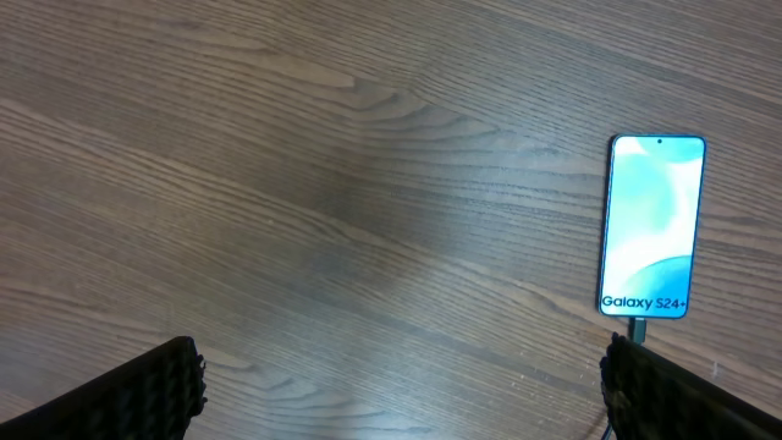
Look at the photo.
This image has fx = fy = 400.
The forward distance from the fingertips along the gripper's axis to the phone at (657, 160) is 248mm.
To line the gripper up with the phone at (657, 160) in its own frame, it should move 223mm right and 27mm down.
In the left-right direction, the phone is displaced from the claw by 223mm right.
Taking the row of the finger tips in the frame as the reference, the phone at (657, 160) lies above it.
